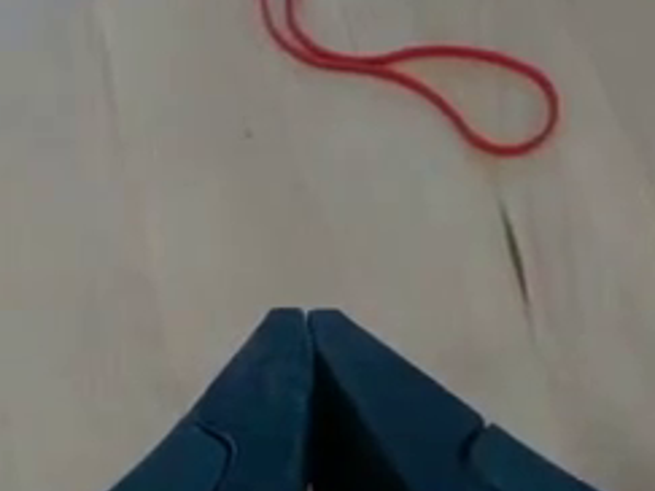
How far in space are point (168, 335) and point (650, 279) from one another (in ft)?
0.424

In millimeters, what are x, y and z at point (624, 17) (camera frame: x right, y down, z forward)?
(87, -68, 269)

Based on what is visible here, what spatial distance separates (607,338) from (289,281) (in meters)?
0.084

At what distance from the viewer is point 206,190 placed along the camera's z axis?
0.814ft

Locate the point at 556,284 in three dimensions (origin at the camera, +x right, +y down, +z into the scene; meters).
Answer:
(0.060, 0.010, 0.243)

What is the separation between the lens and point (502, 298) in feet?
0.791

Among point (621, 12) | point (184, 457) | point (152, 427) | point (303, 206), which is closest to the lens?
point (184, 457)

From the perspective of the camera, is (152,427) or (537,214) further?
(537,214)

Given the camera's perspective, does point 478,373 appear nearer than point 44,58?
Yes

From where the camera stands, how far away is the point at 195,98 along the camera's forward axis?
0.845 ft

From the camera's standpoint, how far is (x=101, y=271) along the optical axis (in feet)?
0.786

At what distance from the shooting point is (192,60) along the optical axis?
26.1 cm

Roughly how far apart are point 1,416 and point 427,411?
17.8 centimetres

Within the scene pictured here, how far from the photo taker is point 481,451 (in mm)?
72

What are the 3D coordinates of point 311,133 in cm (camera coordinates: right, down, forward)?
(-0.6, -3.3, 25.5)

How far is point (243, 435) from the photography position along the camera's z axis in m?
0.073

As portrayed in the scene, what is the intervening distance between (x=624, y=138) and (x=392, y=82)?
6.7 cm

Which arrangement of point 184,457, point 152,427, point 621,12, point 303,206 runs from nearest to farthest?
point 184,457
point 152,427
point 303,206
point 621,12

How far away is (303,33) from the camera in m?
0.265

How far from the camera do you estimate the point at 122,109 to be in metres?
0.256

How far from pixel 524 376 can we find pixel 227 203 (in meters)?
0.091

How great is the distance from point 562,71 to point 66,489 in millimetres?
182

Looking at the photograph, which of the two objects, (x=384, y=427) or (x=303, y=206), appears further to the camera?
(x=303, y=206)
